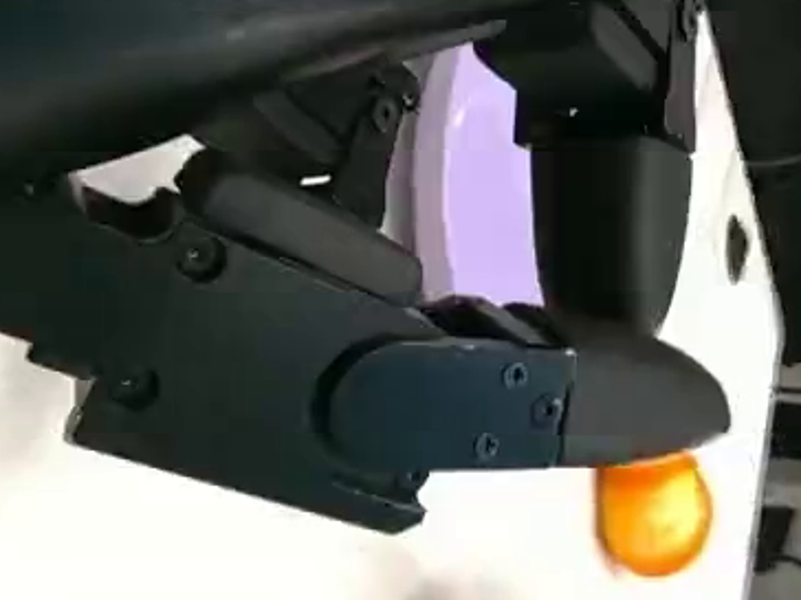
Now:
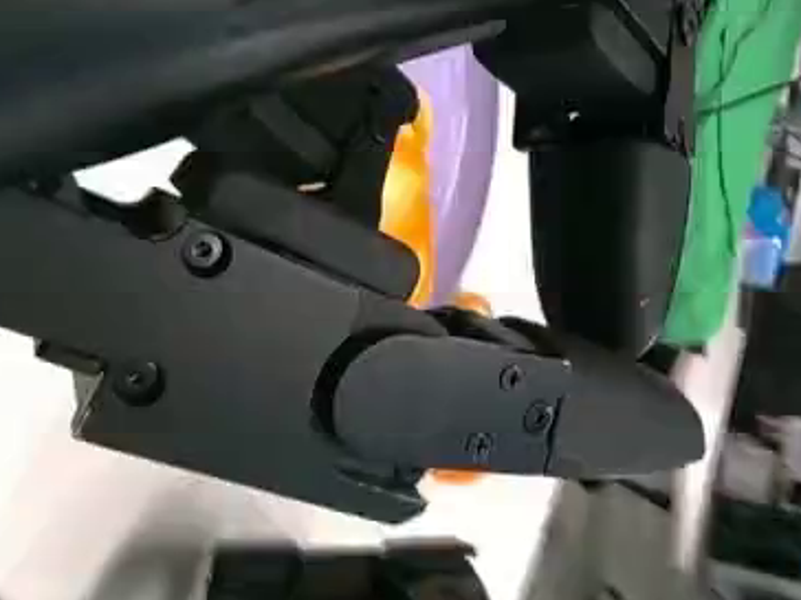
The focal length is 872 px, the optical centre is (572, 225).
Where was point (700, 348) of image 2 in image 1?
out of view
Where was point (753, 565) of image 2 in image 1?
out of view
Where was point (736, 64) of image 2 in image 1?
out of view
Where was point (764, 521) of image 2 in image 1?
out of view
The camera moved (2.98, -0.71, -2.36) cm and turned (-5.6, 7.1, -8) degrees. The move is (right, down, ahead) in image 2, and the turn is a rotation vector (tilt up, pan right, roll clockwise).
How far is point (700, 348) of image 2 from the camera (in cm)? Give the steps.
Same point in image 1: out of view, so can't triangulate
Depth: about 98.0 cm
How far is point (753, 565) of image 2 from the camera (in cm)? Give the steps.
Same point in image 1: out of view, so can't triangulate
Depth: about 527.4 cm
